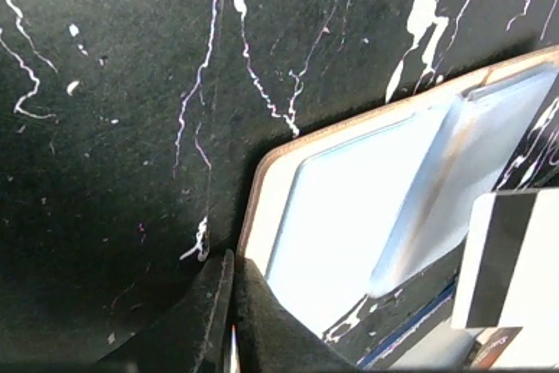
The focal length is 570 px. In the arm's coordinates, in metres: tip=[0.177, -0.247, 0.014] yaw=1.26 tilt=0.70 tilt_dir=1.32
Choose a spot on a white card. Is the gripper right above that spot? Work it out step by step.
White card: pixel (545, 260)
Where the gripper would land: (226, 258)
Error right in the image ≈ 0.101 m
Error up in the image ≈ -0.037 m
Image right, in the arm's axes = (cos(yaw), sin(yaw)) = (cos(1.26), sin(1.26)) = (0.306, 0.952)
Image up, in the arm's axes = (-sin(yaw), cos(yaw)) = (-0.952, 0.306)
Move = error right × image right + error up × image up = 0.101 × (0.306, 0.952) + (-0.037) × (-0.952, 0.306) = (0.066, 0.085) m
Goal = tip + move = (0.177, -0.247) + (0.066, 0.085) = (0.243, -0.162) m
Length of the move = √(0.066² + 0.085²) = 0.108 m
Lined up (within 0.02 m)? 0.108 ≥ 0.02, so no
